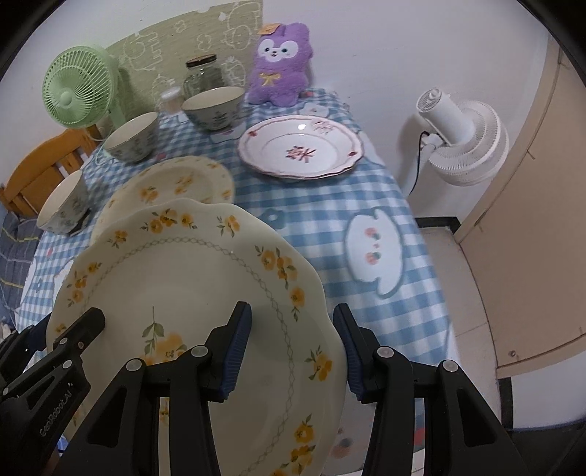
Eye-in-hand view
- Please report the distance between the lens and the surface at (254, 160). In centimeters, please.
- 28.2 centimeters.
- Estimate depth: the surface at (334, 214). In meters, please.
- 0.257 meters.
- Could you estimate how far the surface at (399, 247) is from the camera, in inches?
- 9.2 inches.
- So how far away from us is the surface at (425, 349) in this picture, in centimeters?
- 17.3 centimeters.
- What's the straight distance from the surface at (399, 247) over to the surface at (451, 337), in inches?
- 4.6 inches.
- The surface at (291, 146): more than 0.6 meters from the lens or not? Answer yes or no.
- No.
